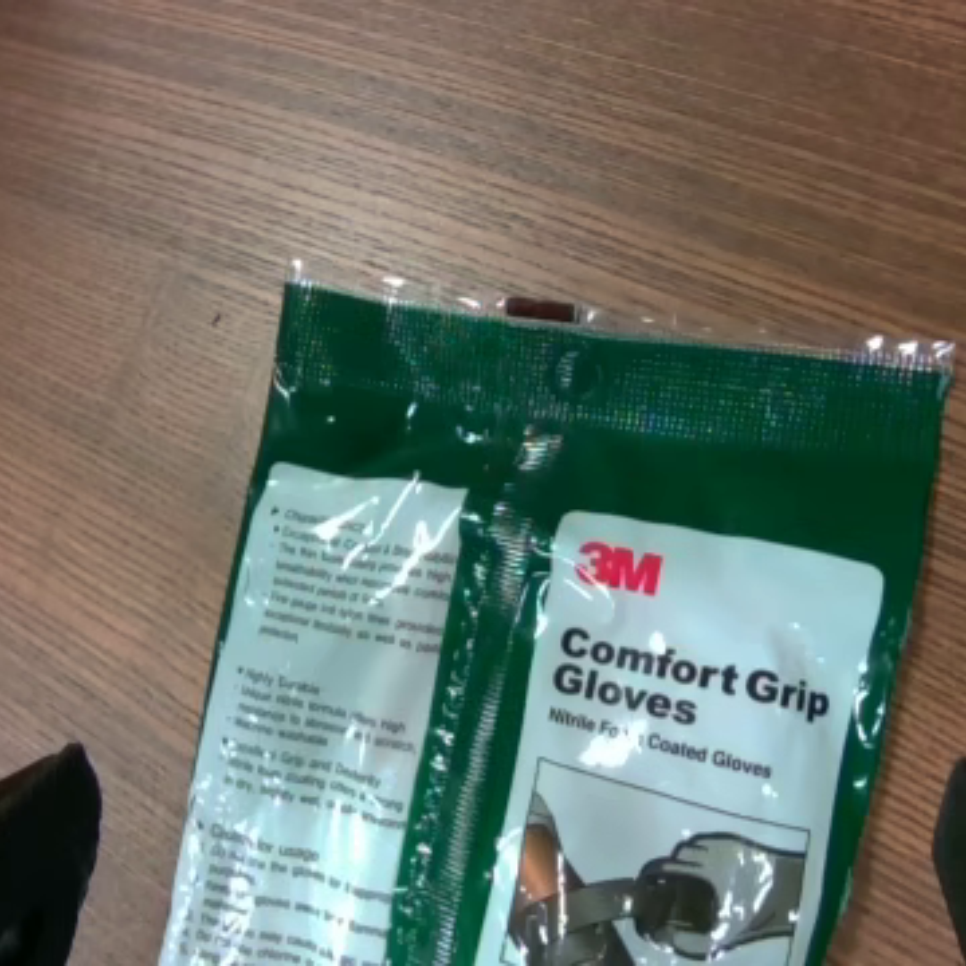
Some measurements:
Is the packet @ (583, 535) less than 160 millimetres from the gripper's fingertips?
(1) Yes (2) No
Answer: (1) Yes
